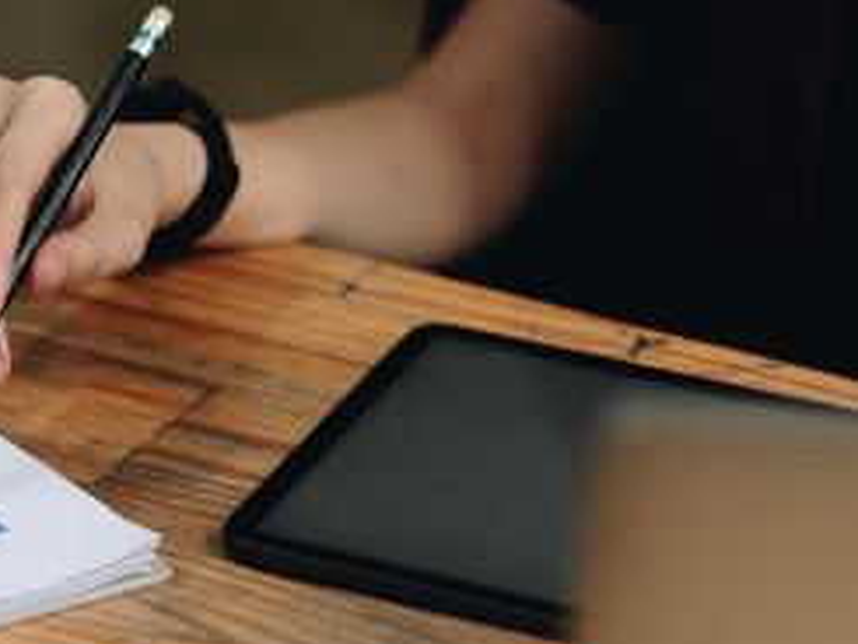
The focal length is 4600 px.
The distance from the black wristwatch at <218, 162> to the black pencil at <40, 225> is 0.11 meters.
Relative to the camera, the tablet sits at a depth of 1.33 meters.
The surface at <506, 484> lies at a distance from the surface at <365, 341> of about 0.11 meters.
